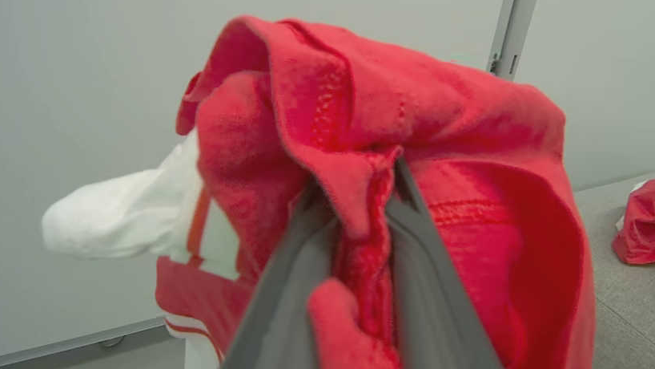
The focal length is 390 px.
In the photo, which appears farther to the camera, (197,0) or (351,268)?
(197,0)

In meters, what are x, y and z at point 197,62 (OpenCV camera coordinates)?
(-0.159, -0.148, 0.473)

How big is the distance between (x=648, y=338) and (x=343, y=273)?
45.1 centimetres

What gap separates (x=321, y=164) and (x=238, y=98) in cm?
2.9

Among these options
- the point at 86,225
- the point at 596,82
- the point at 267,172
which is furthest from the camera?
the point at 596,82

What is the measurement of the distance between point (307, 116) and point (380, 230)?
2.6 cm

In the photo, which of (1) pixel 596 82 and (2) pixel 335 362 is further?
(1) pixel 596 82

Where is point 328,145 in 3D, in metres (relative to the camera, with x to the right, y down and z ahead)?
(0.000, -0.008, 0.079)

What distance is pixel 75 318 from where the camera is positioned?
58.7 cm

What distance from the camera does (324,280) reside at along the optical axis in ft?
0.230

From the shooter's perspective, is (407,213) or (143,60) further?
(143,60)

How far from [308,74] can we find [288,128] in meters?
0.012

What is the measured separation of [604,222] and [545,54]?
0.384m

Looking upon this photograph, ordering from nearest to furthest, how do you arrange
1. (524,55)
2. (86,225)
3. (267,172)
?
(267,172)
(86,225)
(524,55)

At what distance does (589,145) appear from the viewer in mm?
936

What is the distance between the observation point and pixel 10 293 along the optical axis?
527 millimetres

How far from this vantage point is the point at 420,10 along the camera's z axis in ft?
1.850

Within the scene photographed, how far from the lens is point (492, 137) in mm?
108

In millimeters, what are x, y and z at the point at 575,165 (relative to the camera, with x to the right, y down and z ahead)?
(622, -45, 948)

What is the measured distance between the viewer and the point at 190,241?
0.348ft

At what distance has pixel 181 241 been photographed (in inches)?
4.24

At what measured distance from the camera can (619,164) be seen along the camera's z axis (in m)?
1.052

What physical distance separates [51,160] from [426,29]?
21.04 inches
